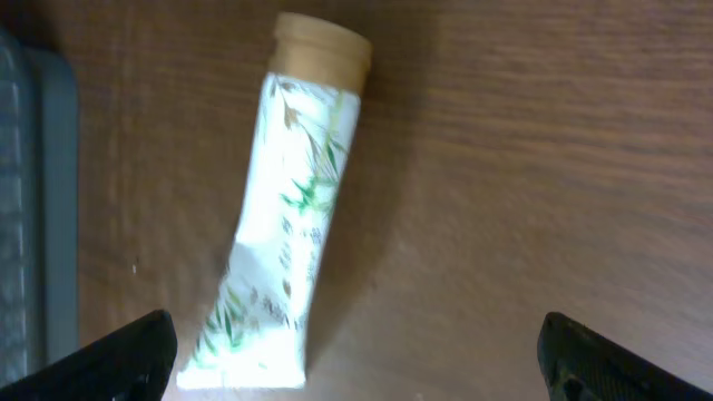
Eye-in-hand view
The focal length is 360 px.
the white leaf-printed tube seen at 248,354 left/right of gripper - Left
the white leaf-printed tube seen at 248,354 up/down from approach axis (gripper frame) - 0.093 metres down
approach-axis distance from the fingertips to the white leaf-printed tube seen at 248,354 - 0.076 metres
